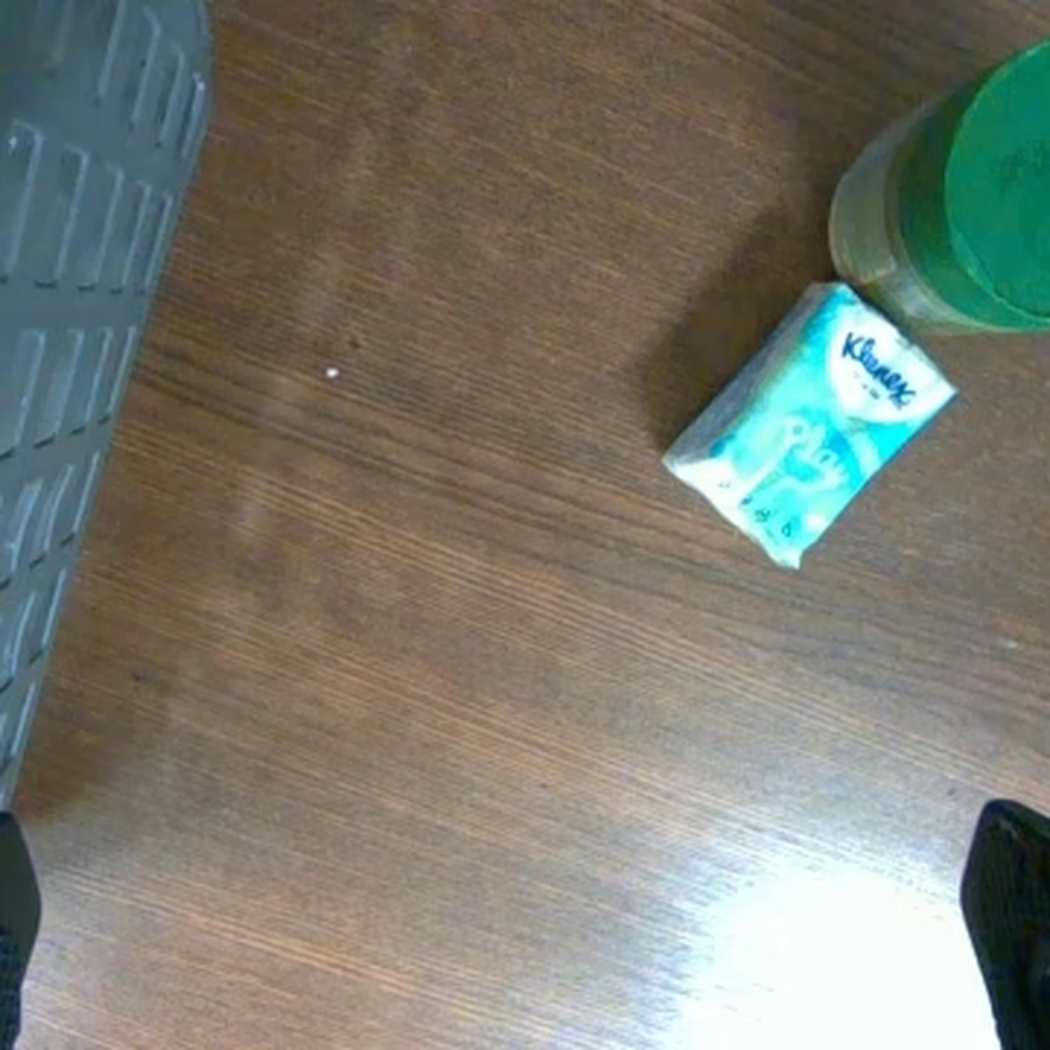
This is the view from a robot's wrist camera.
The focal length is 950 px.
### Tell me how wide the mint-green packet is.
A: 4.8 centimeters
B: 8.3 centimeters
A

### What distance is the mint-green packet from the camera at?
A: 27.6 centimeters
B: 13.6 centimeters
A

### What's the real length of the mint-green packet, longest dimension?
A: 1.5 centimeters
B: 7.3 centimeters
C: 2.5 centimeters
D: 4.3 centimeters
B

